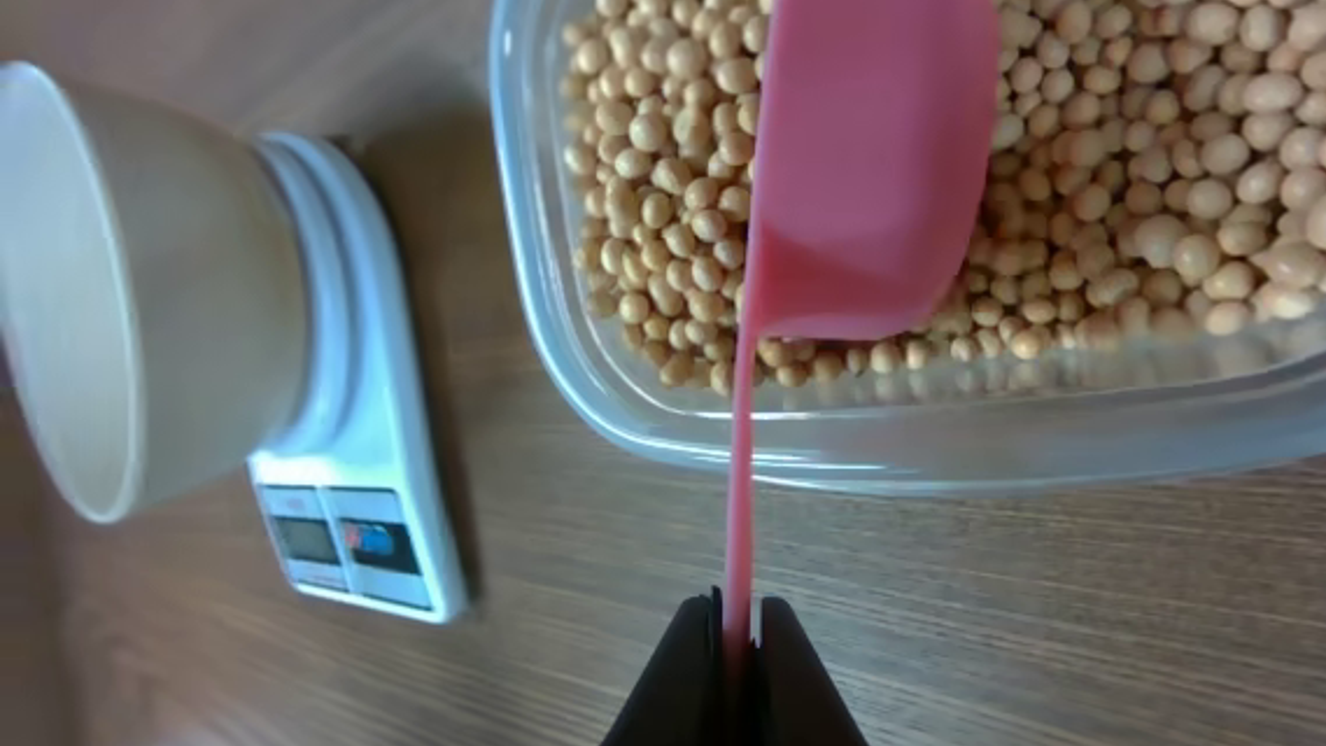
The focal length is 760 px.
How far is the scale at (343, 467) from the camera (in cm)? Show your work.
Real span ≈ 21.5 cm
Edge pixels: (276, 133), (373, 610)
Apparent span = sqrt((373 - 276)^2 + (610 - 133)^2) = 487 px
Distance = focal length * real span / apparent span = 760 * 21.5 / 487 = 33.6 cm
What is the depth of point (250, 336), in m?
0.265
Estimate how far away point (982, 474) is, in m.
0.108
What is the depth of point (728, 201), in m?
0.140
